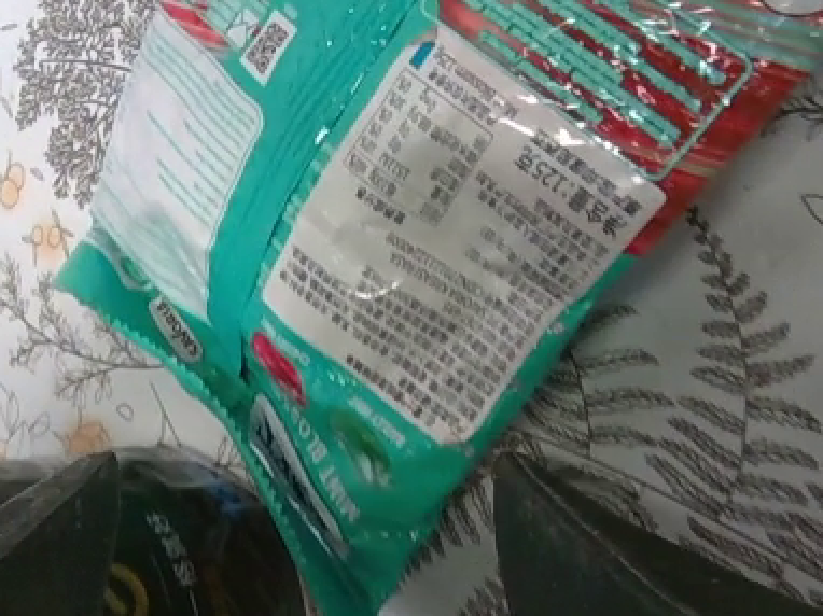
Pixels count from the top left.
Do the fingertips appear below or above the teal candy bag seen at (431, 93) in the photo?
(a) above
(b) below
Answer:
(b)
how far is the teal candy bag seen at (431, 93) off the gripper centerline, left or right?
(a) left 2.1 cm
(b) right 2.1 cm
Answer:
(b)
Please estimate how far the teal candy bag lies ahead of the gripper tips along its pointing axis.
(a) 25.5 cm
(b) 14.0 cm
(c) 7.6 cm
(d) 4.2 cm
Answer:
(d)
